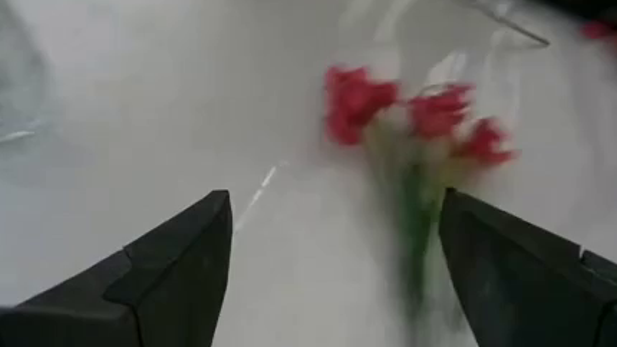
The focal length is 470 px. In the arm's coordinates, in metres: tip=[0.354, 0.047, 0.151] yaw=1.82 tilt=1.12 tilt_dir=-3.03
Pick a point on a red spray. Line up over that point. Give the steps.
Red spray: at (416, 124)
Where the gripper would land: below the picture
Error right in the picture ≈ 0.111 m
Error up in the picture ≈ 0.168 m
Picture right, in the arm's axes = (cos(yaw), sin(yaw)) = (cos(1.82), sin(1.82)) = (-0.247, 0.969)
Picture up, in the arm's axes = (-sin(yaw), cos(yaw)) = (-0.969, -0.247)
Move = error right × picture right + error up × picture up = 0.111 × (-0.247, 0.969) + 0.168 × (-0.969, -0.247) = (-0.190, 0.066) m
Goal = tip + move = (0.354, 0.047) + (-0.190, 0.066) = (0.164, 0.113) m
Distance to move = √((-0.190)² + 0.066²) = 0.201 m
Already lined up (within 0.02 m)? 0.201 ≥ 0.02, so no
